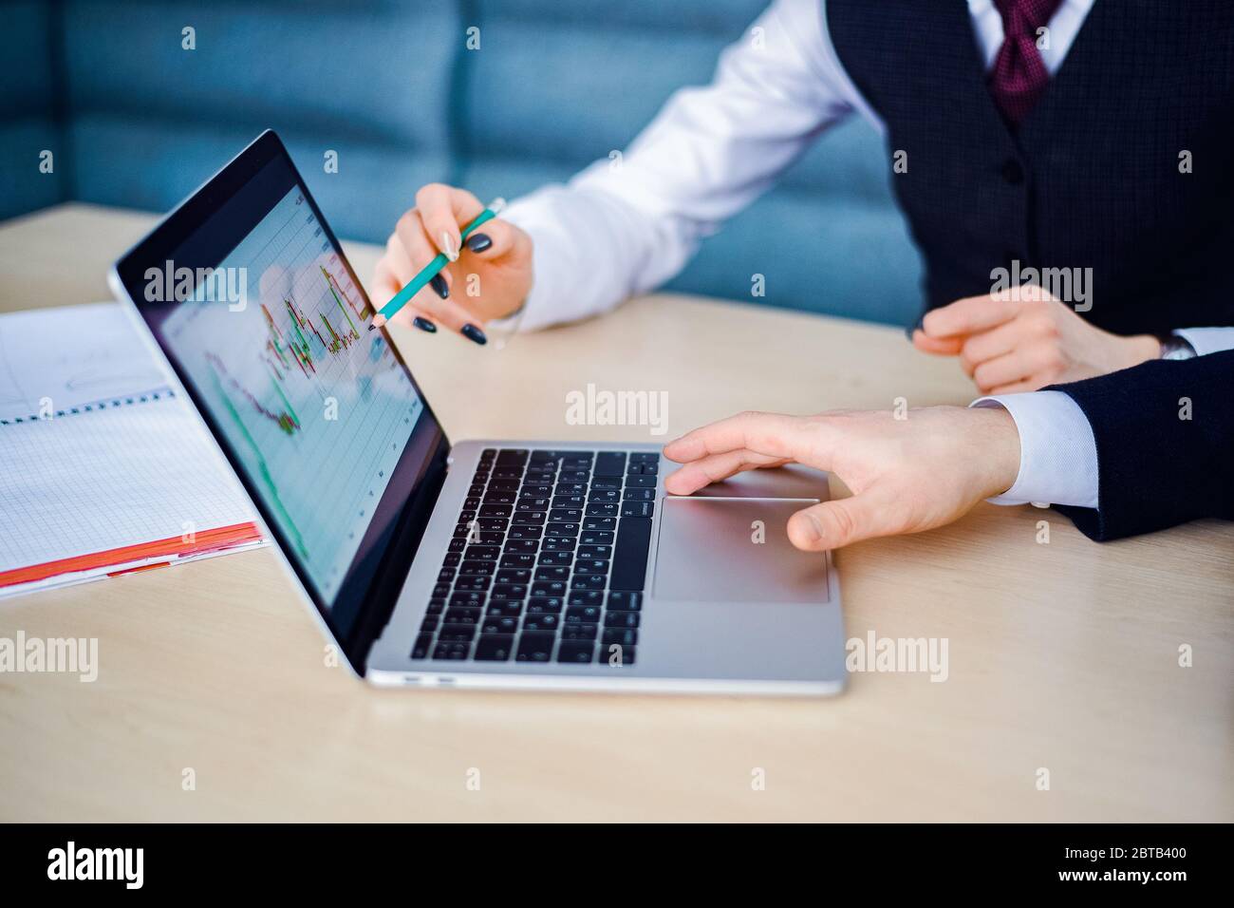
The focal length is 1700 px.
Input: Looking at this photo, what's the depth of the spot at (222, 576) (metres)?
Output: 0.82m.
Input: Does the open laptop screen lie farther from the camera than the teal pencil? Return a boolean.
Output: False
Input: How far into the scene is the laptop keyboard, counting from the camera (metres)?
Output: 0.80m.
